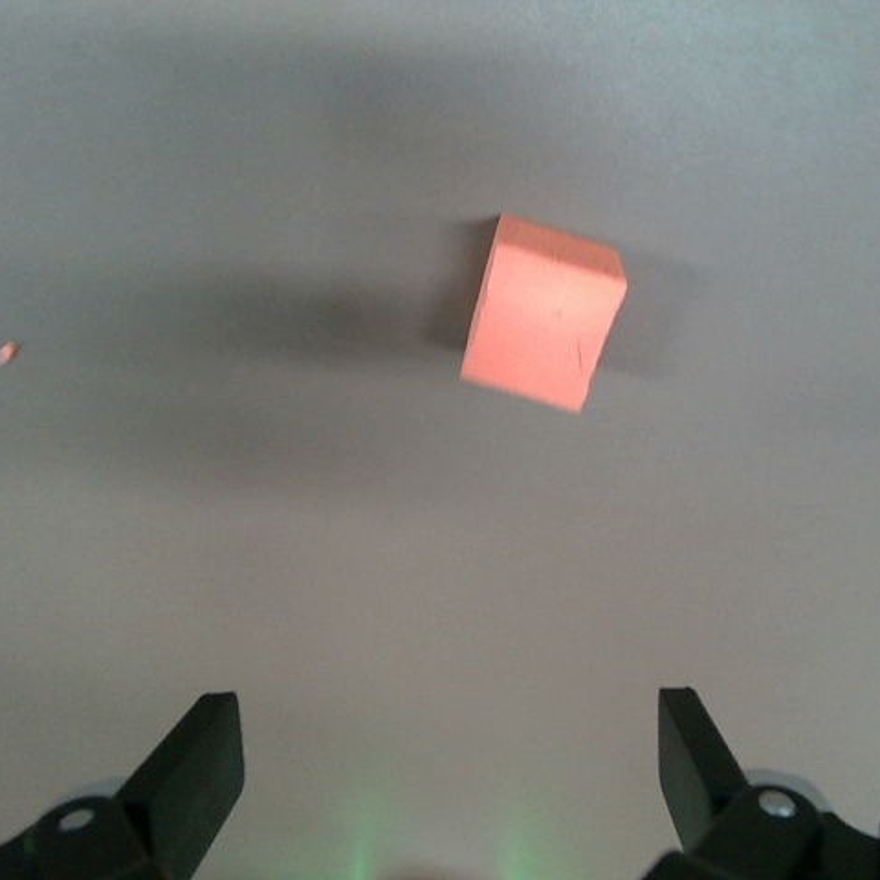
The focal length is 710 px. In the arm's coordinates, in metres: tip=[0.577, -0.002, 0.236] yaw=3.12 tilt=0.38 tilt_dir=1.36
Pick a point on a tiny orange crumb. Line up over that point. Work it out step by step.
Tiny orange crumb: at (8, 354)
Going straight down, the gripper lands at: (499, 384)
Offset right in the picture ~ -0.282 m
Offset up in the picture ~ -0.010 m (measured parallel to the ground, though from here the point appears above the landing spot)
Picture right, in the arm's axes = (cos(yaw), sin(yaw)) = (cos(3.12), sin(3.12)) = (-1.000, 0.022)
Picture up, in the arm's axes = (-sin(yaw), cos(yaw)) = (-0.022, -1.000)
Move = offset right * picture right + offset up * picture up = -0.282 * (-1.000, 0.022) + (-0.010) * (-0.022, -1.000) = (0.282, 0.004) m
New position = tip + move = (0.577, -0.002) + (0.282, 0.004) = (0.859, 0.002) m
Distance to move = sqrt(0.282**2 + 0.004**2) = 0.282 m
Lined up before moving (within 0.02 m)? 0.282 >= 0.02, so no
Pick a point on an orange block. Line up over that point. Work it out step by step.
Orange block: at (543, 334)
Going straight down, the gripper lands at: (499, 384)
Offset right in the picture ~ 0.020 m
Offset up in the picture ~ 0.024 m
Picture right, in the arm's axes = (cos(yaw), sin(yaw)) = (cos(3.12), sin(3.12)) = (-1.000, 0.022)
Picture up, in the arm's axes = (-sin(yaw), cos(yaw)) = (-0.022, -1.000)
Move = offset right * picture right + offset up * picture up = 0.020 * (-1.000, 0.022) + 0.024 * (-0.022, -1.000) = (-0.021, -0.024) m
New position = tip + move = (0.577, -0.002) + (-0.021, -0.024) = (0.556, -0.026) m
Distance to move = sqrt((-0.021)**2 + (-0.024)**2) = 0.032 m
Lined up before moving (within 0.02 m)? 0.032 >= 0.02, so no
